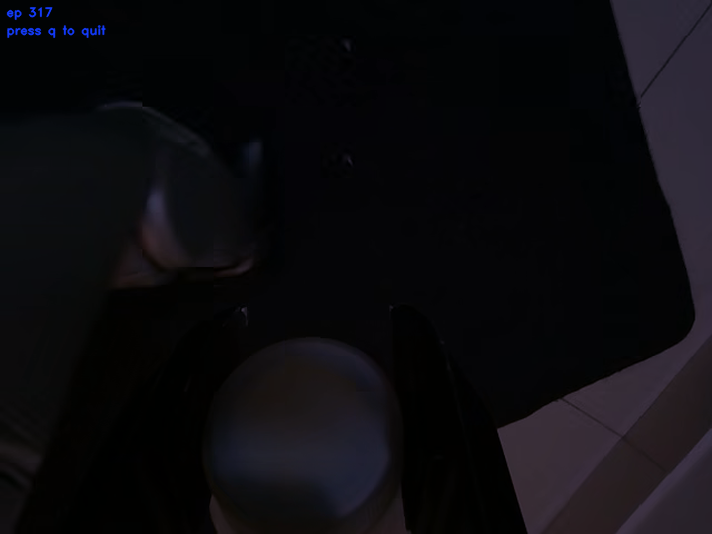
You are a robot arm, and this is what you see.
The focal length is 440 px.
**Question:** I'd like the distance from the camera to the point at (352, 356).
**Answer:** The camera is 89 millimeters from the point at (352, 356).

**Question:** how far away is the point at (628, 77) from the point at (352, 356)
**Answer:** That's roughly 668 millimeters.

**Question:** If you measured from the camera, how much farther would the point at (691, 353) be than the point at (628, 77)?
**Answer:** Just about 107 millimeters.

